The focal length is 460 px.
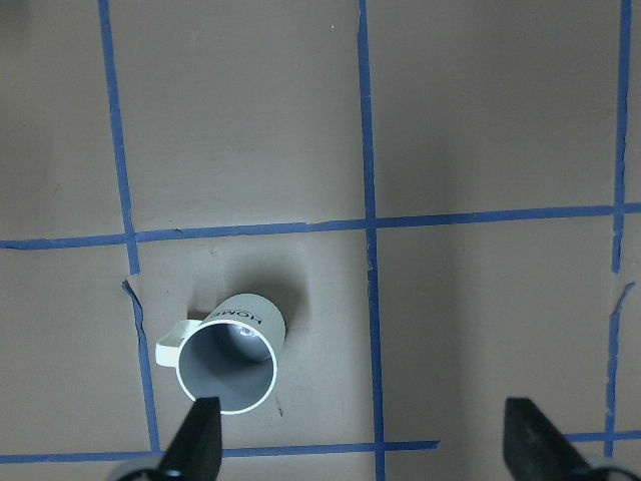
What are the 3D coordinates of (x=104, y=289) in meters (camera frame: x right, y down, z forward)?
(-0.222, 0.048, 0.472)

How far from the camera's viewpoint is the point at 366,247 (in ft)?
1.51

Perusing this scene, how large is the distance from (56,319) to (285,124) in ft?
1.01

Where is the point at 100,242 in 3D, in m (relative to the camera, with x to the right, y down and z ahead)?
(-0.223, 0.000, 0.465)

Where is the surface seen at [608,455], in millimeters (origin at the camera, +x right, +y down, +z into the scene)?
(300, 224, 487)

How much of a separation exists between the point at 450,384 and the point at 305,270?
19.0 centimetres

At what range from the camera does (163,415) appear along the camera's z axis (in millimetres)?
491

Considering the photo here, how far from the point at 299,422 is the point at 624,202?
0.39 metres

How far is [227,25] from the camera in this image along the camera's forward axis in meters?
0.43

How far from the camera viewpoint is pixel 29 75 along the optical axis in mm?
442

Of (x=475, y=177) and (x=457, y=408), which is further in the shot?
(x=457, y=408)

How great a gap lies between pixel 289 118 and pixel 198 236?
14.7cm

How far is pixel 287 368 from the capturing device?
18.94 inches

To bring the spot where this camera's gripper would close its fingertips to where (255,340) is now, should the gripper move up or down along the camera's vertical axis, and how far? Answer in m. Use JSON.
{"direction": "down", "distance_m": 0.043}

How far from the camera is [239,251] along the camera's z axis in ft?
1.52

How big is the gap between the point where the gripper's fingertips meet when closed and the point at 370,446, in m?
0.37

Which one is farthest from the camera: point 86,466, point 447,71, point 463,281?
point 86,466

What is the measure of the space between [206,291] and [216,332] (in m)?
0.04

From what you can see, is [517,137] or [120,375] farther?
[120,375]

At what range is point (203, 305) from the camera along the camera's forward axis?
1.554 ft

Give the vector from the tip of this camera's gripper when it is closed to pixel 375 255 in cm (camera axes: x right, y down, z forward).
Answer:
(3.9, -4.5, 30.1)

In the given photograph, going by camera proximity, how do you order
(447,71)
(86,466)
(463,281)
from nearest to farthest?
(447,71) < (463,281) < (86,466)

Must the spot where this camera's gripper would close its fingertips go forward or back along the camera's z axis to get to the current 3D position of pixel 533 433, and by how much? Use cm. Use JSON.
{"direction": "back", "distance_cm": 3.5}

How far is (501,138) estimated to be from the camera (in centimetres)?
44.2

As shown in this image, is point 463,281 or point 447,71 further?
point 463,281

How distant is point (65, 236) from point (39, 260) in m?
0.04

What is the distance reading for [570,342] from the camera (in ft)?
1.54
